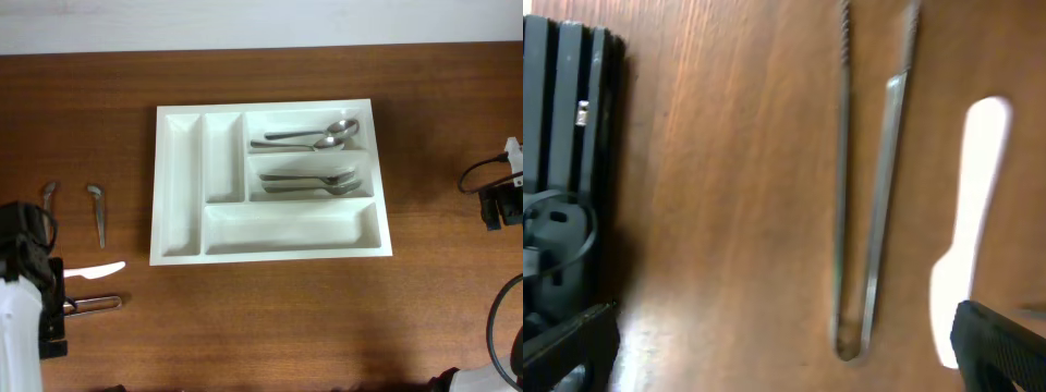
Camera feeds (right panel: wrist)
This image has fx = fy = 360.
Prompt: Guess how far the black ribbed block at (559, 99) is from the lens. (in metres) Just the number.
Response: 0.205

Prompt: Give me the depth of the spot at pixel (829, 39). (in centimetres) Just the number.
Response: 21.3

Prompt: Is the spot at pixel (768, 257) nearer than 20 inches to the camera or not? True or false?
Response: True.

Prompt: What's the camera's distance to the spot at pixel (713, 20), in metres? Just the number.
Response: 0.215

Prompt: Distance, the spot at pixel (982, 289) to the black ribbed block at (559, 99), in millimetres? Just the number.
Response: 286

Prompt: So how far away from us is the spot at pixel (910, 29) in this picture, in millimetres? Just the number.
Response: 209

